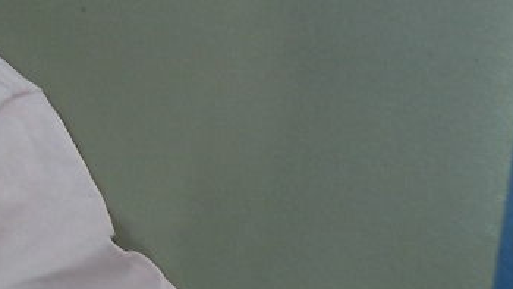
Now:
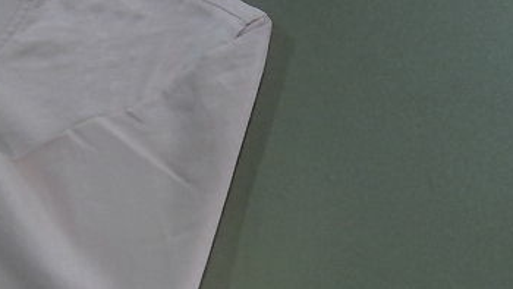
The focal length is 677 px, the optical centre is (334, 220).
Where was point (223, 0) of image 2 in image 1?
[6, 70]
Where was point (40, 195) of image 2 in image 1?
out of view
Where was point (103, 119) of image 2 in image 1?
out of view
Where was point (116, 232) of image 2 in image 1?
out of view
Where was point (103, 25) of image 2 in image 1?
out of view
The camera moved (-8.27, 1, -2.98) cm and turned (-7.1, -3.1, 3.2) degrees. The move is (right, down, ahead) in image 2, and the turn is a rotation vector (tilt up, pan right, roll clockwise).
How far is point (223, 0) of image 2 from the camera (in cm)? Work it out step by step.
Same point in image 1: (6, 70)
Lens distortion: small
Corrected for the turn = (6, 70) rotated by (7.1, 3.1, -3.2) degrees = (30, 2)
Parallax in x = 30 - 223 = -193 px
Pixels from centre = 30 - 334 = -304 px
Depth = (focal length · move right - pixels from centre · move ahead) / parallax = (677 · (-8.27) - (-304) · (-2.98)) / (-193) = (-5598.79 - 905.92) / (-193) = -6504.71 / (-193) = 33.7 cm
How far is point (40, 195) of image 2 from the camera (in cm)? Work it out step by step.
Same point in image 1: out of view, so can't triangulate
Depth ≈ 33.2 cm
